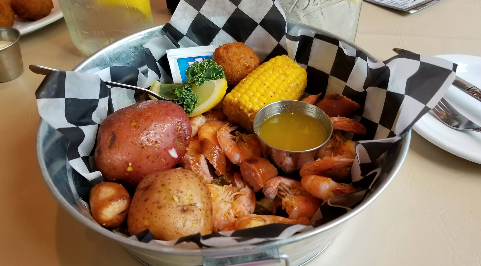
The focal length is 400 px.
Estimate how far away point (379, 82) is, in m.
0.307
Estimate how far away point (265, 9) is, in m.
0.368
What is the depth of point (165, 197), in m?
0.254
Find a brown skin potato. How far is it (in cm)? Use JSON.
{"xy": [142, 141], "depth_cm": 29.1}
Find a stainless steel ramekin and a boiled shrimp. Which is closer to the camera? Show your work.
Stainless steel ramekin: at (287, 155), depth ~ 30.5 cm
Boiled shrimp: at (266, 220), depth ~ 26.3 cm
Comparison: 26.3 < 30.5
Closer to the camera: boiled shrimp
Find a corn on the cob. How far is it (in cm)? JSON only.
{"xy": [264, 88], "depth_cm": 34.0}
